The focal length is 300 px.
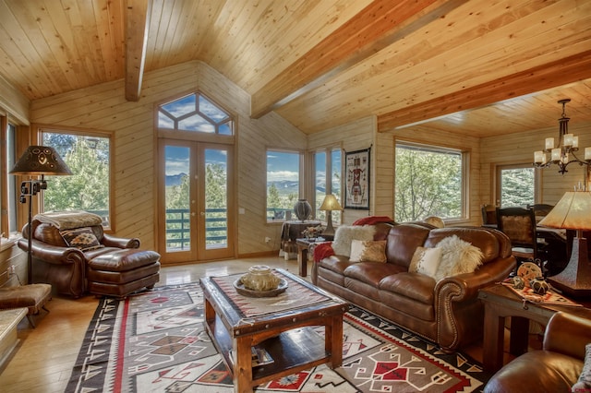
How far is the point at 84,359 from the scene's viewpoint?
237cm

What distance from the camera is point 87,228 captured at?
4.34m

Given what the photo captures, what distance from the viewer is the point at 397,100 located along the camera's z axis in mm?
4727

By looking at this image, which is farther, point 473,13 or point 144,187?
point 144,187

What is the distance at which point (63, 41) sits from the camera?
3.42m

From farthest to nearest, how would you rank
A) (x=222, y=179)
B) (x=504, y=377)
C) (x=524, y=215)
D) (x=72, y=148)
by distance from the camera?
(x=222, y=179) → (x=72, y=148) → (x=524, y=215) → (x=504, y=377)

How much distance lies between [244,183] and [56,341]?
156 inches

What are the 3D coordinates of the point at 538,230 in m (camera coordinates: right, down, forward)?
(3.47, 0.48, 4.23)

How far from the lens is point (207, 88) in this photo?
5809mm

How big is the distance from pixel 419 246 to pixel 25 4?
4.45 meters

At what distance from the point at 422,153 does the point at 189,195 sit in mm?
5129

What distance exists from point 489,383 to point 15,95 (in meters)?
5.70

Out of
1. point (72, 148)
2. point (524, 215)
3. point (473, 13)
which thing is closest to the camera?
point (473, 13)

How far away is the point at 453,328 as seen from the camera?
2.36 m

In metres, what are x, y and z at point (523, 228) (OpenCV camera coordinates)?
(3.12, 0.44, 4.07)

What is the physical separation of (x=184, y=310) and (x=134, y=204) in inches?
105

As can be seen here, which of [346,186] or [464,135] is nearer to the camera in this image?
[346,186]

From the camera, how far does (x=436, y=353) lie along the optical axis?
8.03 feet

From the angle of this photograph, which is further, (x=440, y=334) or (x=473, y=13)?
(x=473, y=13)

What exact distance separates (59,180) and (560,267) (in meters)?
7.38

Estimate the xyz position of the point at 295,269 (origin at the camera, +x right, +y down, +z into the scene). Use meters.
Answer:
(-0.01, 1.29, 5.22)

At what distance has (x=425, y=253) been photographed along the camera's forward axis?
121 inches

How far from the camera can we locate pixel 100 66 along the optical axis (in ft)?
14.2
